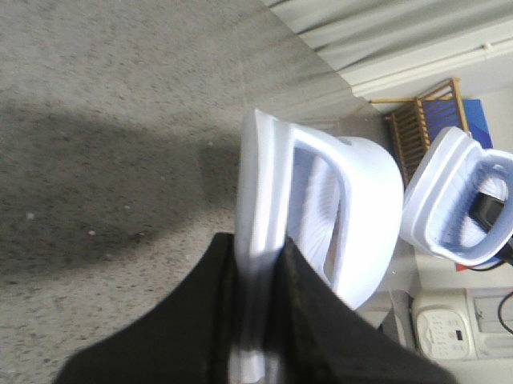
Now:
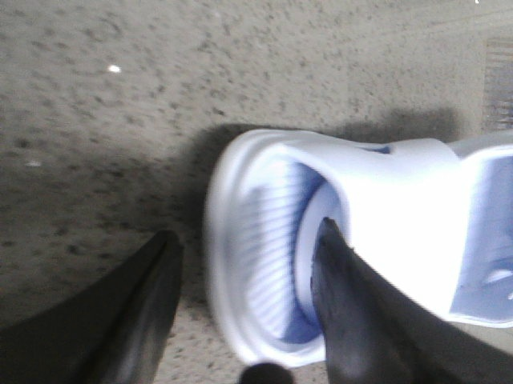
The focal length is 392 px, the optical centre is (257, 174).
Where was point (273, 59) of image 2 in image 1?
[54, 233]
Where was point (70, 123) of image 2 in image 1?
out of view
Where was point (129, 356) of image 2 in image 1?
on the gripper
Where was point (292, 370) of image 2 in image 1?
out of view
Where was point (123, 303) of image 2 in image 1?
on the gripper
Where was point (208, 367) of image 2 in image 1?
out of view
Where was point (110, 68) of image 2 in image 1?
out of view
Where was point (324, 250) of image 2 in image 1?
on the gripper
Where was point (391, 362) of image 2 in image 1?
on the gripper
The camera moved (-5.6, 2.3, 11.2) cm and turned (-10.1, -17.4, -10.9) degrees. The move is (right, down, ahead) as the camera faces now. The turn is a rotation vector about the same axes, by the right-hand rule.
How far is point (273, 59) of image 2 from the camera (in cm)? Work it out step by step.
Match in image 1: (54, 233)
Lens distortion: small
With the camera's turn undone = (54, 233) rotated by (10.1, 17.4, 10.9) degrees = (188, 136)
Parallax in x = 188 - 273 = -85 px
Pixels from centre = 188 - 257 = -69 px
Depth = (focal length · move right - pixels from centre · move ahead) / parallax = (392 · (-5.6) - (-69) · 11.2) / (-85) = (-2195.2 - (-772.8)) / (-85) = -1422.4 / (-85) = 16.7 cm
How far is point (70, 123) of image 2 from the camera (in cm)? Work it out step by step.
Match in image 1: out of view, so can't triangulate
Depth ≈ 11.5 cm
